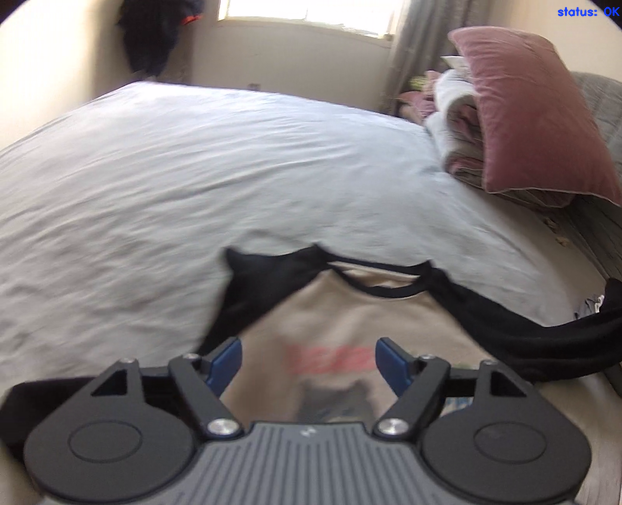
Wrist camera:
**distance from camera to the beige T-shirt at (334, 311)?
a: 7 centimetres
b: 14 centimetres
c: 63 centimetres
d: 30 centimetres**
d

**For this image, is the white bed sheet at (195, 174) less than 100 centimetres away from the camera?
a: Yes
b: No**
a

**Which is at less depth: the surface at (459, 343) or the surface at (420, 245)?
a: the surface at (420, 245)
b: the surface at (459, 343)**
b

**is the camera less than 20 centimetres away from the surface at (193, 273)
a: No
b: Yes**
a

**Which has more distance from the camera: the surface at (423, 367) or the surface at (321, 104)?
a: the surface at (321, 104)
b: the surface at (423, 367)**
a

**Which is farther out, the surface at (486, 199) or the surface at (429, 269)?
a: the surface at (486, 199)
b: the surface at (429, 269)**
a

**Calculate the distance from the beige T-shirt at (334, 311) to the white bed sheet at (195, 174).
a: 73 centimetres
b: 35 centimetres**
b

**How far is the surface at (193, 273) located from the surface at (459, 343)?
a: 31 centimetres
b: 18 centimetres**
a

